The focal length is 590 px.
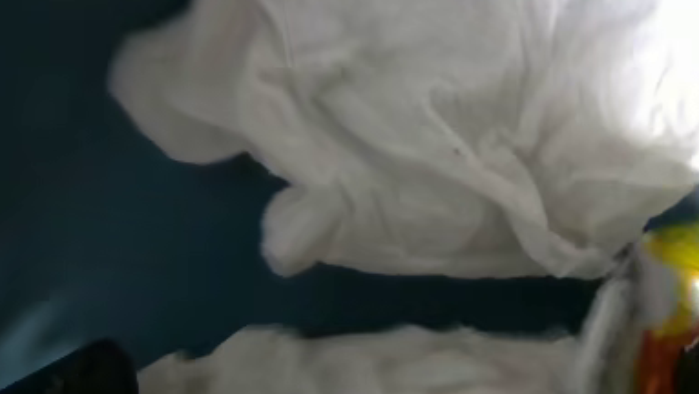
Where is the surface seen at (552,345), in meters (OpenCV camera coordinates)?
(0.038, 0.028, 0.109)

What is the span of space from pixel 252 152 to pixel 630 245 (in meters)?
0.069

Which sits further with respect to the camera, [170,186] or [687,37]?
[170,186]

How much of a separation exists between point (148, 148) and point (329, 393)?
5.8 cm

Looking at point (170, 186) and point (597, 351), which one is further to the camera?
point (170, 186)

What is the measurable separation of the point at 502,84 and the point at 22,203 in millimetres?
88

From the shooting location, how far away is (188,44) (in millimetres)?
103

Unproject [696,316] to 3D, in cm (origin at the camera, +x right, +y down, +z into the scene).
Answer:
(5.6, 1.9, 9.1)

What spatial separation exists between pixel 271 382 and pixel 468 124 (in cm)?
6.2

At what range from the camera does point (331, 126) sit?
0.099 meters

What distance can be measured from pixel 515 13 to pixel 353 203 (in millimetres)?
41

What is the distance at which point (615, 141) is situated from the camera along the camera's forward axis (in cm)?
9.5

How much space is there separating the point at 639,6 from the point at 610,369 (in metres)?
0.061

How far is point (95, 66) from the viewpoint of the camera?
10.9 centimetres

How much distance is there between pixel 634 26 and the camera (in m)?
0.090

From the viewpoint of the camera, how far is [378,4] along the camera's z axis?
95 mm

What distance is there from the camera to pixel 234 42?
0.101 meters

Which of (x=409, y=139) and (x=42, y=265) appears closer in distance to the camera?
(x=409, y=139)

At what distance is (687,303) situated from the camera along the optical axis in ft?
0.302

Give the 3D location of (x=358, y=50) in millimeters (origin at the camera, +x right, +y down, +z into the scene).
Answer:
(2, -24, 96)

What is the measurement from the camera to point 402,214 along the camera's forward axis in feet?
0.331
